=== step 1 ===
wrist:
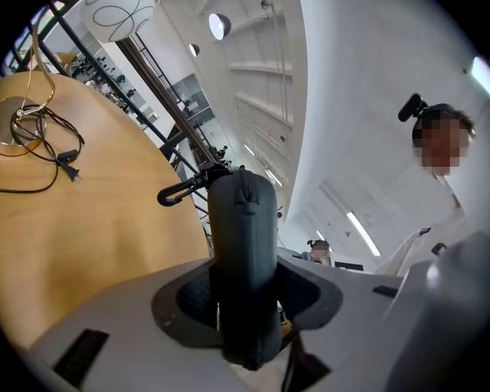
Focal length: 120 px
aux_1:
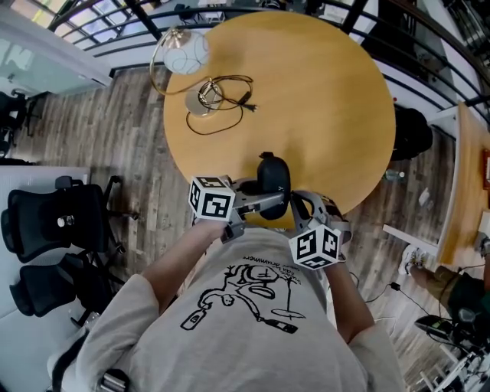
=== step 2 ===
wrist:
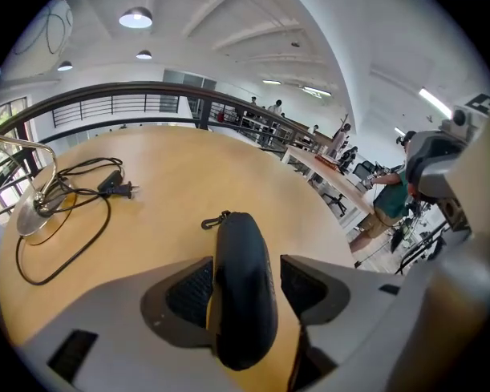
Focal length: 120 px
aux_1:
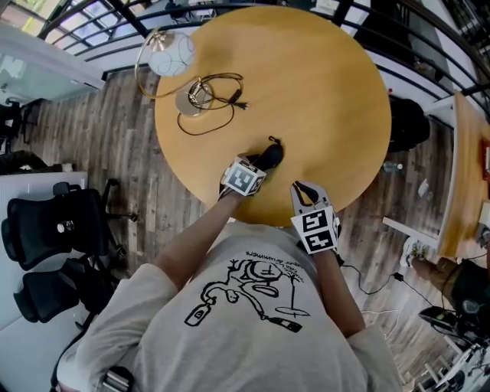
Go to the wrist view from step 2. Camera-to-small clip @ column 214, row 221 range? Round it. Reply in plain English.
Its depth is about 20 cm.
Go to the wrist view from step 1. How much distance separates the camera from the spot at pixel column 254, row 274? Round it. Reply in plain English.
Roughly 6 cm.
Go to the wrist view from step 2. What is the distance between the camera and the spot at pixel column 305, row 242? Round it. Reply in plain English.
It's roughly 23 cm from the lens.
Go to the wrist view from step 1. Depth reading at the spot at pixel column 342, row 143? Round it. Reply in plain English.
Its depth is about 215 cm.
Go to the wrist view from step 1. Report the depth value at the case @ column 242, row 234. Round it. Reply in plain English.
The depth is 6 cm.
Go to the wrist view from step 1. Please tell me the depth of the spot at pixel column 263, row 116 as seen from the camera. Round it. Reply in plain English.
It's about 404 cm away.
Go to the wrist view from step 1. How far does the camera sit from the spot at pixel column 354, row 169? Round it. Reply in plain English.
Maybe 225 cm.
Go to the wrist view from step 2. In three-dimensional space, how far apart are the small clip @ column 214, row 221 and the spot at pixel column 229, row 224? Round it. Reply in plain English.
It's about 8 cm.
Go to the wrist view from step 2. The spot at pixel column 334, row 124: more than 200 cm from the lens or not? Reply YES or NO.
YES
